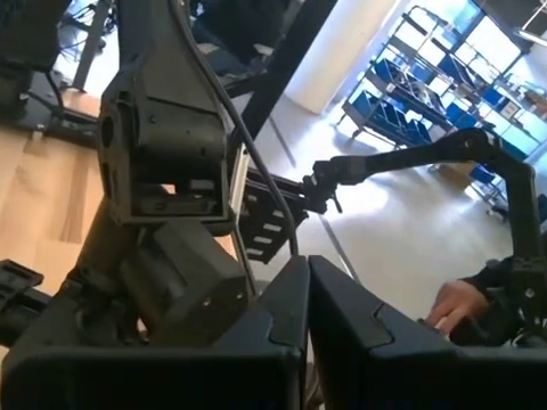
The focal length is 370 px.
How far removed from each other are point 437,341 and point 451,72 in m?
5.482

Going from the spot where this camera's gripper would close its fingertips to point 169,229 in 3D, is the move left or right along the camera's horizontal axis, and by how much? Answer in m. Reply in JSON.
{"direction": "left", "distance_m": 0.075}

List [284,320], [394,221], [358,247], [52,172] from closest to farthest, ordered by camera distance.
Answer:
1. [284,320]
2. [52,172]
3. [358,247]
4. [394,221]

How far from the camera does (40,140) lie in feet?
1.840

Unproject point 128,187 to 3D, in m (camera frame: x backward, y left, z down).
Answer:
(-0.214, 0.084, -0.010)

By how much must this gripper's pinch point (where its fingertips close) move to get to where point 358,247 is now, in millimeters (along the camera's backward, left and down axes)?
(-2619, -618, 297)

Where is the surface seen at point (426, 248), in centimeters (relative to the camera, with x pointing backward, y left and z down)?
(-337.5, -141.4, 40.5)

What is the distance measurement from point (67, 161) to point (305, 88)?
430.9 centimetres

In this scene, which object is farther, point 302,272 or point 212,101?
point 212,101

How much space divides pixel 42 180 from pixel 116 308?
33.2 centimetres

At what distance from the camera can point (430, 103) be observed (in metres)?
4.784

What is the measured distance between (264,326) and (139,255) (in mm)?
177

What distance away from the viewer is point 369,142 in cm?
486.1

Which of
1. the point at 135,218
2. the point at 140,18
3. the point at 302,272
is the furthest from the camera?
the point at 140,18

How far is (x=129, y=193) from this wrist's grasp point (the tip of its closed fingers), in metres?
0.145

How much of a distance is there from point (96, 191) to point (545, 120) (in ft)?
19.038

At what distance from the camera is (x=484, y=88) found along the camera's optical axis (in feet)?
15.978

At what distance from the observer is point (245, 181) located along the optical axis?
0.760 m

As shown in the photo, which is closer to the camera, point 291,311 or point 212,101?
point 291,311

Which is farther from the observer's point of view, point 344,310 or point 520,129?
point 520,129

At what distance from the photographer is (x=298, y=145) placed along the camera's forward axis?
364.0 centimetres

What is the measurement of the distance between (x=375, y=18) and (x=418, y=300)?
3.191 metres

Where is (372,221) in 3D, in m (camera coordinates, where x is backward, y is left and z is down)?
(-3.228, -0.865, 0.146)

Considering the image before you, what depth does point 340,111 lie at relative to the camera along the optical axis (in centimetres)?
487.0

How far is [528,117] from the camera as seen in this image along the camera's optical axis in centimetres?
486.2

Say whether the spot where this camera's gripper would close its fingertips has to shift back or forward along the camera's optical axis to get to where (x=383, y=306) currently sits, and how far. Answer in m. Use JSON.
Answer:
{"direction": "back", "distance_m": 0.034}

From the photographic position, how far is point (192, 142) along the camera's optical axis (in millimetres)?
231
